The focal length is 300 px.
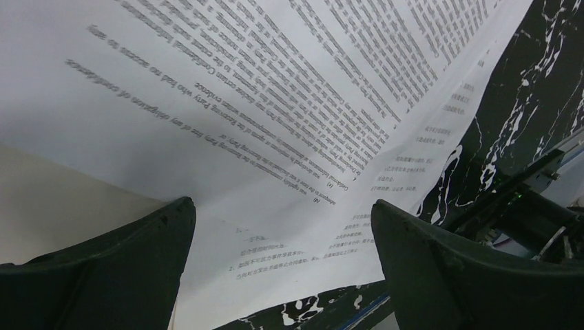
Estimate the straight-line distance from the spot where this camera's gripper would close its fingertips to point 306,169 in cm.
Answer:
3.5

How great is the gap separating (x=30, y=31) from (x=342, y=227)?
0.20 metres

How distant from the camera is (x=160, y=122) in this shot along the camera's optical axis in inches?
4.79

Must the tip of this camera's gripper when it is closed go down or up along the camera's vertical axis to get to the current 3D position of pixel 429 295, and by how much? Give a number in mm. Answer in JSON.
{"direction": "down", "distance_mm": 21}

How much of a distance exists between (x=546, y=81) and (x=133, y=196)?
1.153 ft

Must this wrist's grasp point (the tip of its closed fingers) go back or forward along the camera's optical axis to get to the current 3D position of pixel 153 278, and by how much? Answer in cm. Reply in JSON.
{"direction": "back", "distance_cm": 4.7}

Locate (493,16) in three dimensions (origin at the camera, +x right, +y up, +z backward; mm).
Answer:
(133, 98, -188)

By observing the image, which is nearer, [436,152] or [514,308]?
[514,308]

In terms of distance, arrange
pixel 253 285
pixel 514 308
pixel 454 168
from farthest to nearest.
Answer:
pixel 454 168, pixel 253 285, pixel 514 308

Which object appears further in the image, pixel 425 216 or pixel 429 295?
pixel 425 216

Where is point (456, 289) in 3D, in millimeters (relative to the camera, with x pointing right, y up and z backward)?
(43, -31, -74)

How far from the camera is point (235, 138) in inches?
5.64

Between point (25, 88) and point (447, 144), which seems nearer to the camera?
point (25, 88)

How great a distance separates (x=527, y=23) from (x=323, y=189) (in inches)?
7.53

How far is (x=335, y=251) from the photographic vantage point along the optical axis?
24.0 cm

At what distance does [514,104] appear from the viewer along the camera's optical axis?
264 mm

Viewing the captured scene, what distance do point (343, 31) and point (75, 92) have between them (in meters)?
0.12

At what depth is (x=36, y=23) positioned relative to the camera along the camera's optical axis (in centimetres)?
9.0

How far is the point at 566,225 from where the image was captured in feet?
1.04

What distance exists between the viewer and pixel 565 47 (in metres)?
0.26

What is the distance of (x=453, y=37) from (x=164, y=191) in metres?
0.19

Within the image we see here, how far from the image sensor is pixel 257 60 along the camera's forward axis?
129 millimetres

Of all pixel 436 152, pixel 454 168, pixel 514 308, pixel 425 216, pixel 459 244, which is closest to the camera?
pixel 514 308

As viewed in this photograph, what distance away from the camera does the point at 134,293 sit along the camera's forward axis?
0.09 meters

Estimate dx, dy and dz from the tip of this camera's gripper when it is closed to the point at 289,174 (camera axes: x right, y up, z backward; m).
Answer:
(0.004, 0.014, -0.023)

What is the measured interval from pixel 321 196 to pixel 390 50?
0.314ft

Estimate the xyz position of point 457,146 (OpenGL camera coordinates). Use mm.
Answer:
(147, 18, -254)
